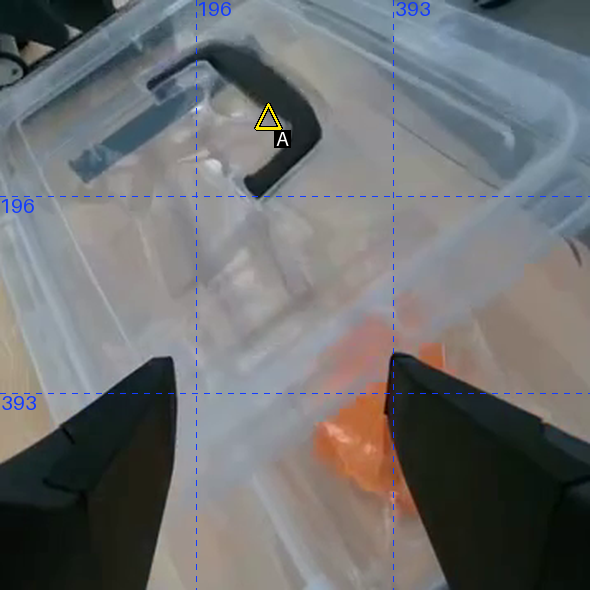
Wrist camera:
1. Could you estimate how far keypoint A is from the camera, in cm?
~44.5 cm
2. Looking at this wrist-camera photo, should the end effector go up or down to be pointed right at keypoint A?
up
